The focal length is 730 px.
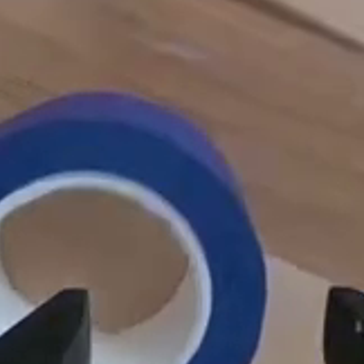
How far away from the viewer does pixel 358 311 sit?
0.319 ft

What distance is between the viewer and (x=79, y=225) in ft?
0.48

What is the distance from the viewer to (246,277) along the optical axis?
12.2cm

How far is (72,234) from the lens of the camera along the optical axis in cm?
14.6

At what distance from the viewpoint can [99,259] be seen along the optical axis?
14.7cm

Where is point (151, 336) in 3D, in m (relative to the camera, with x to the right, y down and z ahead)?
(-0.006, 0.030, 0.143)

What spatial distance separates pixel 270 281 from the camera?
15.1 centimetres

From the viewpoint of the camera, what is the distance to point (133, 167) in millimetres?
116

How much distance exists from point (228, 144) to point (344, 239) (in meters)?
0.03

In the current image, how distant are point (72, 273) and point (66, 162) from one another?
0.126 feet

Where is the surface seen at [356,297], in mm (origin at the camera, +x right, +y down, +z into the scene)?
(24, 16, 104)

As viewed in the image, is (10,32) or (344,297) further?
(10,32)

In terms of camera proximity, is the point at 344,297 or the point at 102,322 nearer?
the point at 344,297

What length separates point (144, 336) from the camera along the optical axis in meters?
0.14

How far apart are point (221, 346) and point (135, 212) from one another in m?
0.03

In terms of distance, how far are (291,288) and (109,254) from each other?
0.04 meters

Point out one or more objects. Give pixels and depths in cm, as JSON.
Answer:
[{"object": "dark blue tape roll", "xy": [86, 268], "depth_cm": 14.8}]
